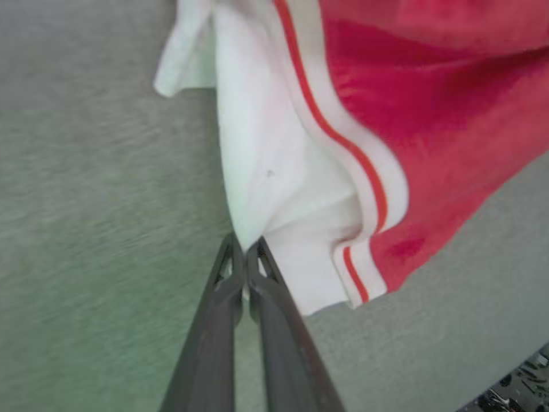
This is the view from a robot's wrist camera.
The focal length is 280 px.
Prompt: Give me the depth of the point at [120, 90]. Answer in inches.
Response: 3.6 inches

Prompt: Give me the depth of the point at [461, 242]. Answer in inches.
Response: 5.5 inches

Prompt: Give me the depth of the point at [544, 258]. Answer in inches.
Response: 6.2 inches

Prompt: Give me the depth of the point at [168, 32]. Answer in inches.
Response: 3.8 inches

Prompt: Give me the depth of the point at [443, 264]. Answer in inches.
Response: 5.4 inches

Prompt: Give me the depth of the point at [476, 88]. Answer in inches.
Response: 4.9 inches

